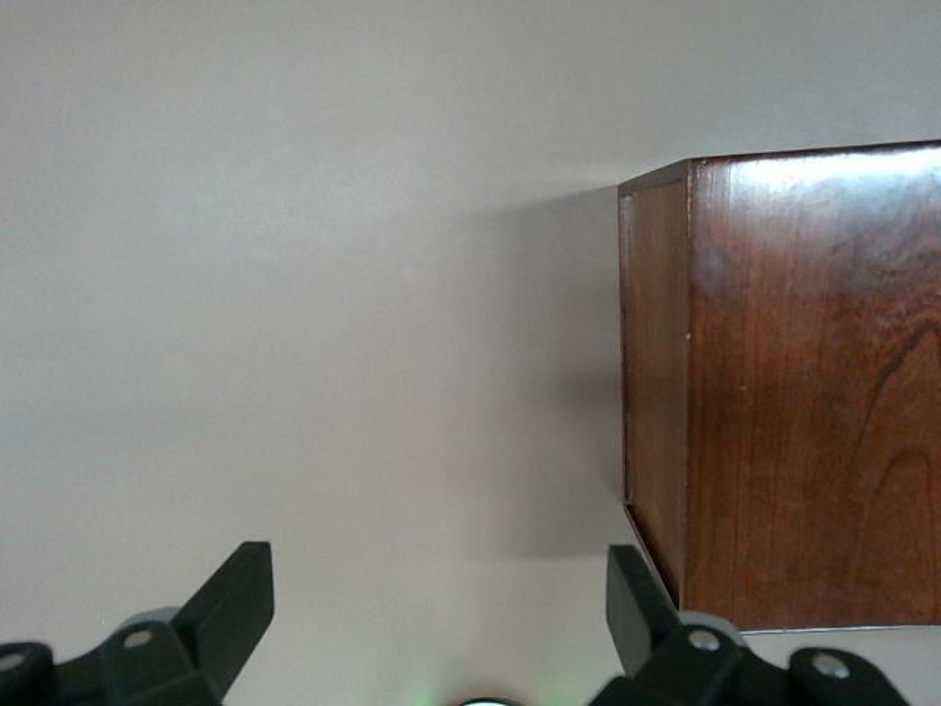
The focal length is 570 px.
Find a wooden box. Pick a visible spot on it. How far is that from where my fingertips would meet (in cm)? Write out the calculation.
Where the fingertips would meet: at (439, 574), depth ~ 16.4 cm
Wooden box: at (782, 272), depth ~ 36.7 cm
Ahead = object depth - fingertip depth = 36.7 - 16.4 = 20.3 cm
Right of the fingertips ~ 21.0 cm
Down from the fingertips ~ -11.8 cm
Straight-line distance = sqrt(ahead**2 + right**2 + down**2) = sqrt(20.3**2 + 21.0**2 + (-11.8)**2) = 31.5 cm
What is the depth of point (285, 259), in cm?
58.9
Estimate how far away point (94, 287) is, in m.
0.60
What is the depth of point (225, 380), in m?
0.62
